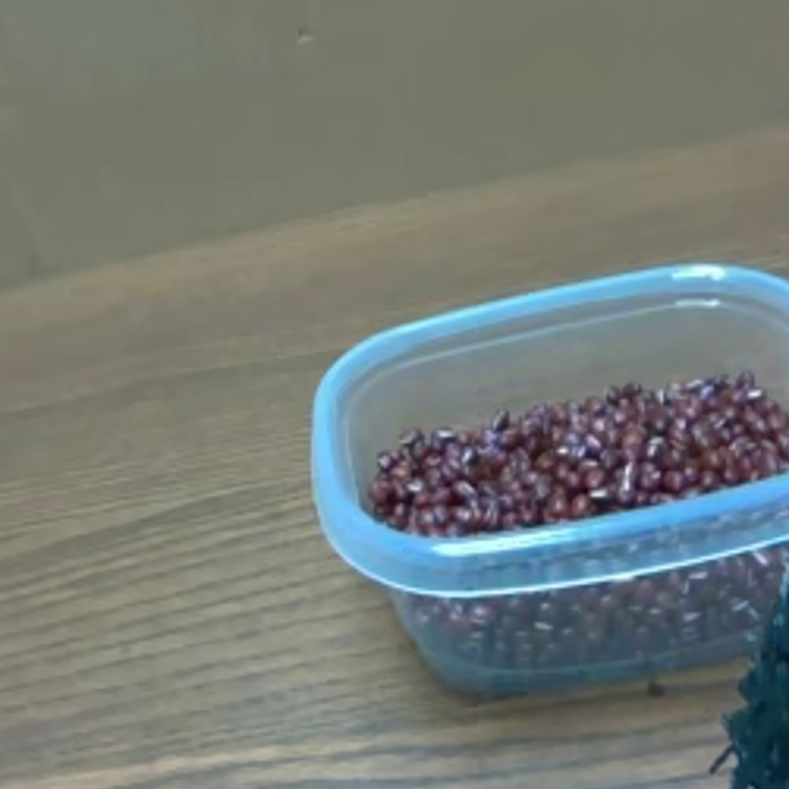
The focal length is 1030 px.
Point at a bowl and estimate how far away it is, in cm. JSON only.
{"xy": [614, 595], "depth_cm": 26.1}
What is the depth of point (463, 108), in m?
0.604
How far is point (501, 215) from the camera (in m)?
0.575
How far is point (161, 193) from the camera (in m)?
0.628
